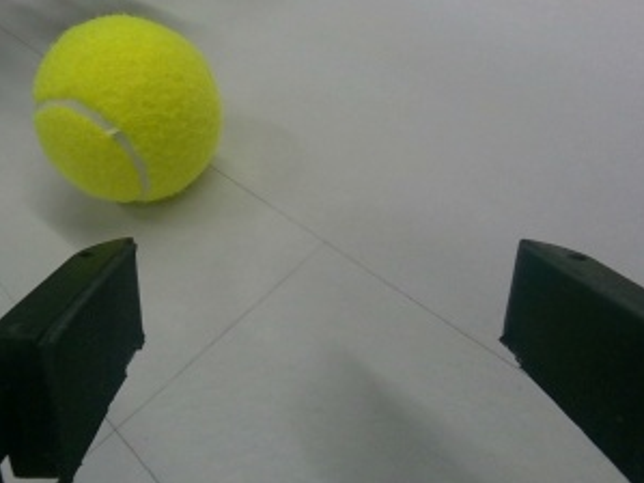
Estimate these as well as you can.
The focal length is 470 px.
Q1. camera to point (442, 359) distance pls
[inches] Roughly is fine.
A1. 6 inches

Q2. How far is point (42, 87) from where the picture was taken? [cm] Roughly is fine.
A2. 14 centimeters

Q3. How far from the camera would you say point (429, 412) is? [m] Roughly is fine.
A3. 0.14 meters

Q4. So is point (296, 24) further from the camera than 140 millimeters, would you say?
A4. yep

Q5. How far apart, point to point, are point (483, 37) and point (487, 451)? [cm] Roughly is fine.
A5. 22 centimeters

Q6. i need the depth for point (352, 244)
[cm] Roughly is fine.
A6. 17 centimeters

